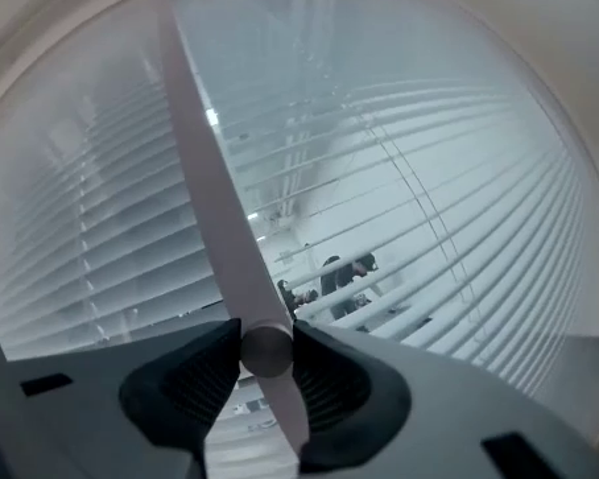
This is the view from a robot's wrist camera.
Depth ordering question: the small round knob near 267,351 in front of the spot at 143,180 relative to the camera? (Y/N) Y.
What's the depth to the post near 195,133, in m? 0.142
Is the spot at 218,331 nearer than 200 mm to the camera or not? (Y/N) Y.
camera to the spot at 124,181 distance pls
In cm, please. 15.6
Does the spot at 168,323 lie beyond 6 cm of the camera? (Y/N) Y.
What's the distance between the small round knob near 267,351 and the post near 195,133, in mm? 175
